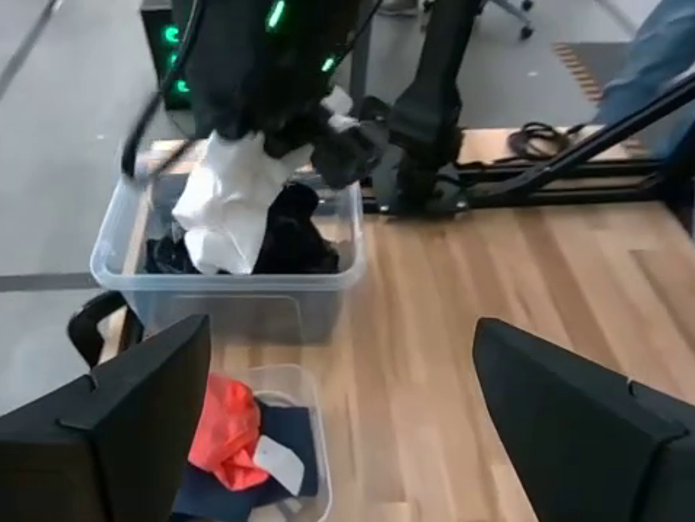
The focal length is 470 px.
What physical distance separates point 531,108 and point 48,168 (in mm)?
2317

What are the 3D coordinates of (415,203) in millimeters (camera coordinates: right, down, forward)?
(93, -80, 674)

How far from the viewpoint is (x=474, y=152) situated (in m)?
0.78

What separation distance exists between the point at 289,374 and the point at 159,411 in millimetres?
461

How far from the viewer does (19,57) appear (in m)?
2.54

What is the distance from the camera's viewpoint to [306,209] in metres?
0.49

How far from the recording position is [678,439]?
6.2 centimetres

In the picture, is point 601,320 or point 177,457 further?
point 601,320

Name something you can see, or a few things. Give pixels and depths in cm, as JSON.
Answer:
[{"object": "white cloth", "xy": [226, 209], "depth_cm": 41.2}, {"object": "red-pink cloth", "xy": [226, 429], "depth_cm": 38.8}]

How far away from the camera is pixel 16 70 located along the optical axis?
8.088 feet

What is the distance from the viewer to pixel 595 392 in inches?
2.93

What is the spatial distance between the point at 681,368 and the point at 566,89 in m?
2.40

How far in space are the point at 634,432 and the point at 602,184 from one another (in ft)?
2.49

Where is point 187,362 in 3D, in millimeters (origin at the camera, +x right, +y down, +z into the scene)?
(-30, 19, 86)

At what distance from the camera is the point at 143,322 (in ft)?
1.59

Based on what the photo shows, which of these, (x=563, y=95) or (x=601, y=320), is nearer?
(x=601, y=320)

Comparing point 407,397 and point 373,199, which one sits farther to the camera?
point 373,199

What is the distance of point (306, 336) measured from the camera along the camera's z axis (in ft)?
1.72
